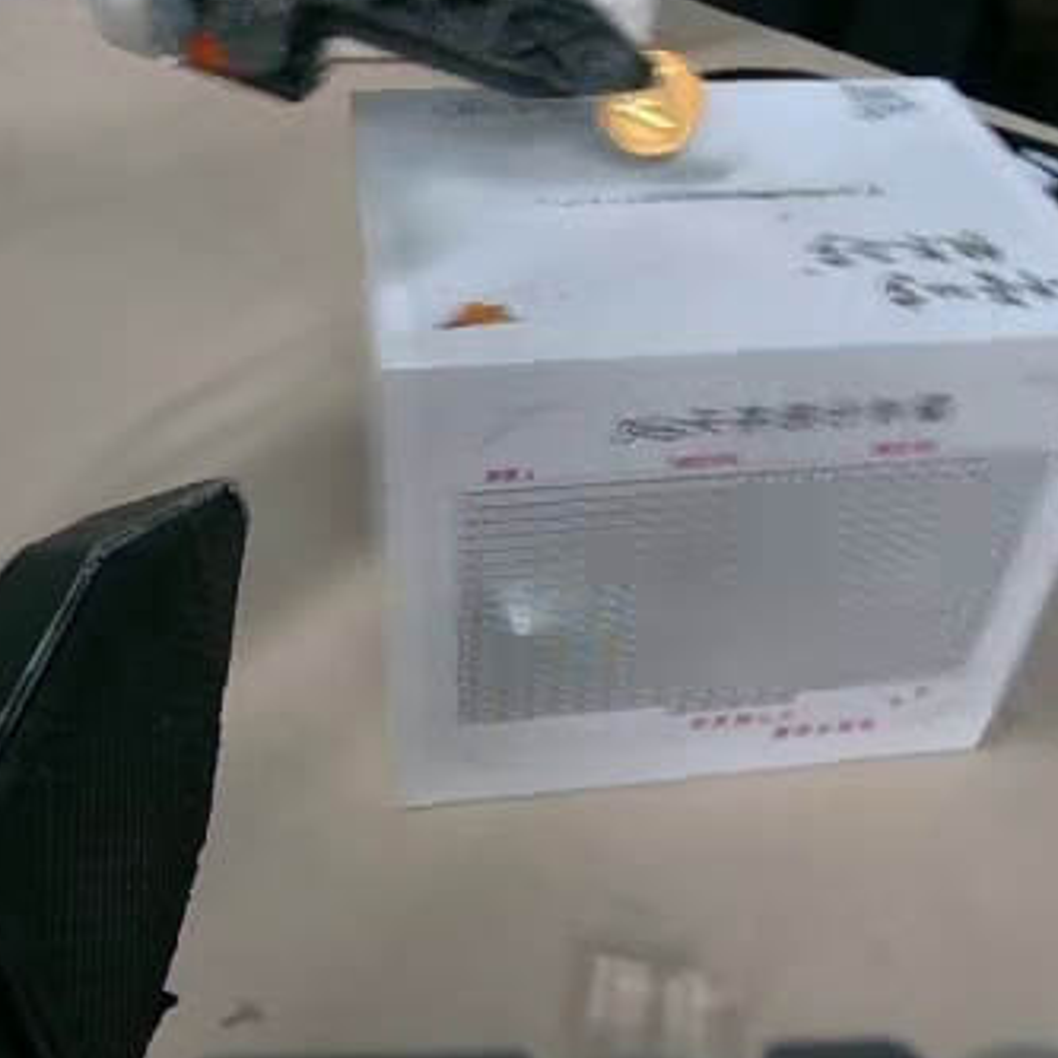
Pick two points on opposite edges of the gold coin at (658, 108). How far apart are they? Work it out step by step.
Actual size ≈ 2.3 cm
Opposite edges: (622, 147), (692, 73)
Apparent size = sqrt((692 - 622)^2 + (147 - 73)^2) = 102 px
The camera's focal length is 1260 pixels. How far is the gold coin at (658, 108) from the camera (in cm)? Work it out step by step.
Distance = focal length * actual size / apparent size = 1260 * 2.3 / 102 = 28.4 cm
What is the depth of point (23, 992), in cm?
6.4
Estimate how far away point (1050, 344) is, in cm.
26.1
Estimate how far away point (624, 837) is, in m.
0.321
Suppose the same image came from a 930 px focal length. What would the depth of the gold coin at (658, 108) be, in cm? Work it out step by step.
Distance = focal length * actual size / apparent size = 930 * 2.3 / 102 = 21.0 cm
